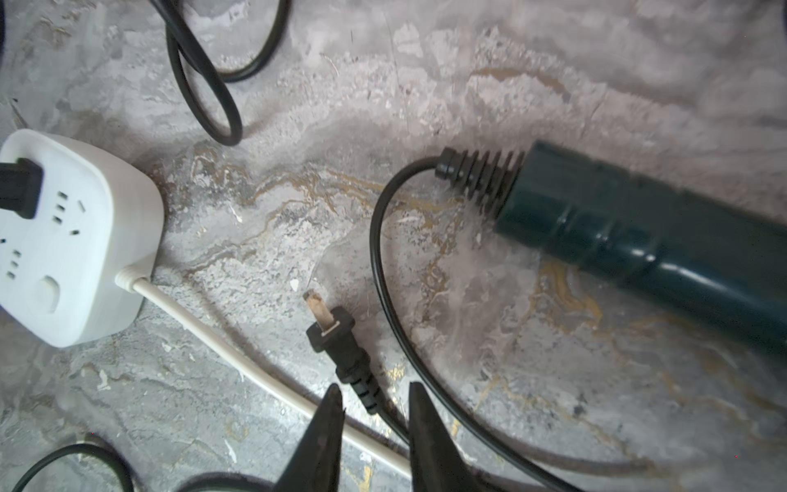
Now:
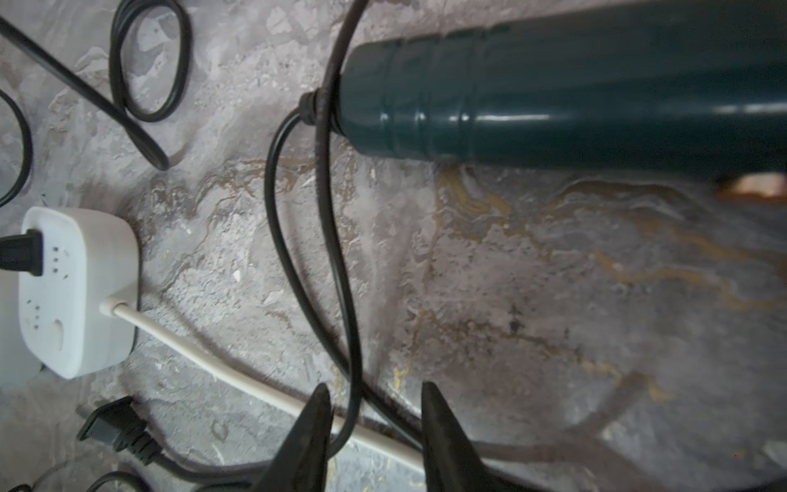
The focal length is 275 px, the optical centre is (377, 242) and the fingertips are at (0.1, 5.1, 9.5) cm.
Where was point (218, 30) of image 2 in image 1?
[328, 13]
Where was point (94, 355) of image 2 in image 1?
[96, 327]
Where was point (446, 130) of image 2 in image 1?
[625, 260]
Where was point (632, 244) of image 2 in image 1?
[693, 374]
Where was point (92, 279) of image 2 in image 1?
[113, 246]
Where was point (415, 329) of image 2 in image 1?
[484, 389]
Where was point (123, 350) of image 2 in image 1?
[125, 323]
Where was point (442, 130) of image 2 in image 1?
[620, 258]
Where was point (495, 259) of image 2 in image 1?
[576, 352]
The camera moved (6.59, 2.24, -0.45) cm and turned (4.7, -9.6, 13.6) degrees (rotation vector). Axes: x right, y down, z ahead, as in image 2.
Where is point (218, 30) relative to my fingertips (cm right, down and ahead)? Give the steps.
Match in image 1: (328, 13)
Lens distortion: small
Without the rotation = (328, 13) rotated by (-4.7, 9.6, -13.6) degrees = (330, 65)
Shift in x = 330 - 218 = 112 px
Pixels from centre = 330 - 377 = -47 px
Depth = (focal length * move right - pixels from centre * move ahead) / shift = (275 * 6.59 - (-47) * (-0.45)) / 112 = (1812.25 - 21.15) / 112 = 1791.1 / 112 = 16.0 cm
Right of the camera ~ -9.2 cm
Down from the camera ~ -11.5 cm
Offset = (right, down, depth) - fingertips = (-9.2, -11.5, 16.0) - (0.1, 5.1, 9.5) = (-9.3, -16.6, 6.5) cm
Is that point where the fingertips would close? no
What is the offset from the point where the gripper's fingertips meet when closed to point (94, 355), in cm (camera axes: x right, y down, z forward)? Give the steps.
Match in image 1: (96, 327)
Lens distortion: small
Without the rotation = (96, 327) rotated by (-4.7, 9.6, -13.6) degrees = (195, 392)
Shift in x = 195 - 94 = 101 px
Pixels from centre = 195 - 377 = -182 px
Depth = (focal length * move right - pixels from centre * move ahead) / shift = (275 * 6.59 - (-182) * (-0.45)) / 101 = (1812.25 - 81.9) / 101 = 1730.35 / 101 = 17.1 cm
Right of the camera ~ -17.6 cm
Down from the camera ~ 6.6 cm
Offset = (right, down, depth) - fingertips = (-17.6, 6.6, 17.1) - (0.1, 5.1, 9.5) = (-17.7, 1.5, 7.6) cm
Is that point where the fingertips would close? no
